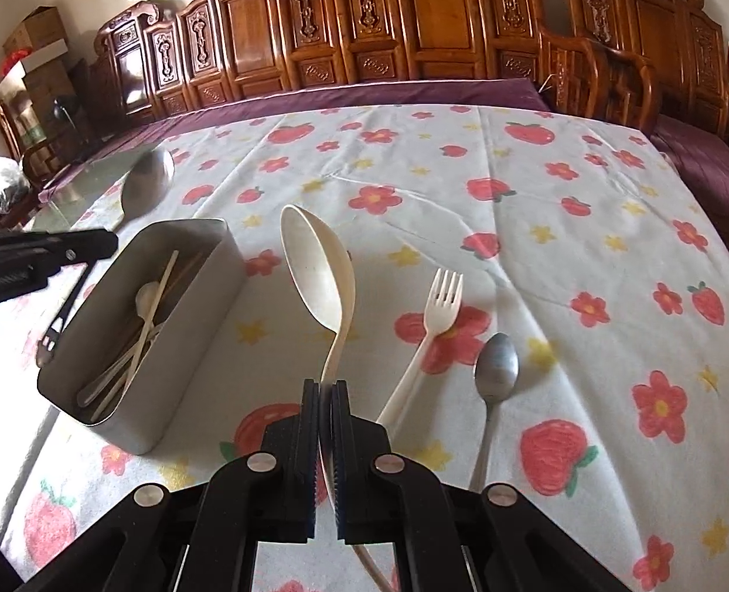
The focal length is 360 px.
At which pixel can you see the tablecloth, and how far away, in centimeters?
(590, 237), 29.9 centimeters

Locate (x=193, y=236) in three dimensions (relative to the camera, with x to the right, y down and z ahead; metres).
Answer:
(-0.166, -0.059, 0.322)

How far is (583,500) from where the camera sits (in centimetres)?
15.9

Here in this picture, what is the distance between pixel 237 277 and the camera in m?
0.304

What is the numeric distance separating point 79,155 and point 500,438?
2.045 m

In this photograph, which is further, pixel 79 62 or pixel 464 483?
pixel 79 62

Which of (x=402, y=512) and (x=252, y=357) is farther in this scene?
(x=252, y=357)

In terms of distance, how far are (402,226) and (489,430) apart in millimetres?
206

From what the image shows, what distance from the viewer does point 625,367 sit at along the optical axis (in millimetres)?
209

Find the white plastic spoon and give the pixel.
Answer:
(321, 272)

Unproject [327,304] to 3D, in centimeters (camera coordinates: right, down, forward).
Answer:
(-1.6, 0.4, 15.8)

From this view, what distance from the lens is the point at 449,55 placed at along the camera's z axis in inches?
38.60

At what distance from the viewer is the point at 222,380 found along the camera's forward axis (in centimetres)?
24.9

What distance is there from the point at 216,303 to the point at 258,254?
0.272ft

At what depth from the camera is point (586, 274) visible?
271mm

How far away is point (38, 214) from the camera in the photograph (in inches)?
25.02

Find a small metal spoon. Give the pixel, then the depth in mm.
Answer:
(495,366), 216 mm

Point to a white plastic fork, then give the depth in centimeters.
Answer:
(435, 319), 25.9 centimeters

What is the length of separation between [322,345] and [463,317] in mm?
106

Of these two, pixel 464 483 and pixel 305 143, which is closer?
pixel 464 483

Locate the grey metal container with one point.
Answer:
(104, 383)

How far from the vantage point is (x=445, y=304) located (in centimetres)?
26.1
